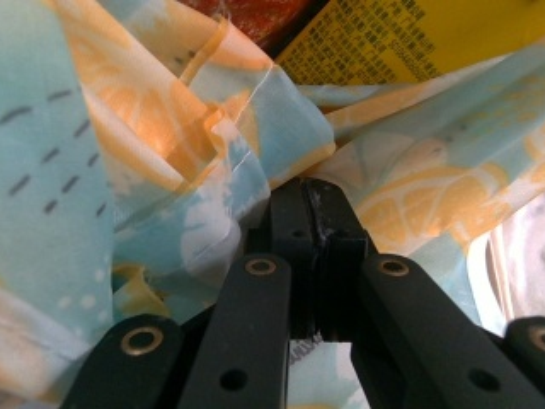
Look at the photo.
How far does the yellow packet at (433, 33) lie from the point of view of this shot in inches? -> 3.1 in
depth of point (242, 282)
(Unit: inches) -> 2.6 in
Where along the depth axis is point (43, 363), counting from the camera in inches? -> 2.4 in
